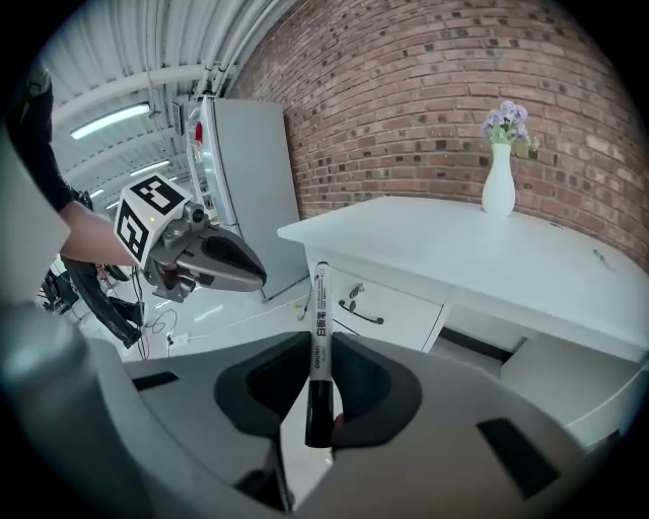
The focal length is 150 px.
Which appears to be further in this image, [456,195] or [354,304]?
[456,195]

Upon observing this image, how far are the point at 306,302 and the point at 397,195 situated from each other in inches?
39.31

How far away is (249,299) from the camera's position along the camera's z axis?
1.343 metres

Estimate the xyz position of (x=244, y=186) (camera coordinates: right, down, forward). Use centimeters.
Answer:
(-53.1, -47.5, 93.2)

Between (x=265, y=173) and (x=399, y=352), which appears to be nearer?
(x=399, y=352)

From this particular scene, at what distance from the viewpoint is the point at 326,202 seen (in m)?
1.105

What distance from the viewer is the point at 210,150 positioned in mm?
725

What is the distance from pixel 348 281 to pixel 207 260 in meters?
0.266

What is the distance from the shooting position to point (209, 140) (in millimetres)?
693

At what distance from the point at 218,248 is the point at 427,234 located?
34.9 centimetres

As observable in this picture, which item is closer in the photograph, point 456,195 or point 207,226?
point 207,226

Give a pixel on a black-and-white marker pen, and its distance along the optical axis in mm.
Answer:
(318, 334), 106 mm

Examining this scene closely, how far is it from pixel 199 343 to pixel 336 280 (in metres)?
1.259

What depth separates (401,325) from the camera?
0.276m

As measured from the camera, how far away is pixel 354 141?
0.747m

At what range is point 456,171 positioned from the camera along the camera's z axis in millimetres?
476

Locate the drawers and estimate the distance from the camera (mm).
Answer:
(390, 303), 275 mm

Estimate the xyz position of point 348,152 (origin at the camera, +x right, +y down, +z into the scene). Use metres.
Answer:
(0.146, -0.609, 0.806)

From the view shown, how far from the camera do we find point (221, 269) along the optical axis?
16.1 cm
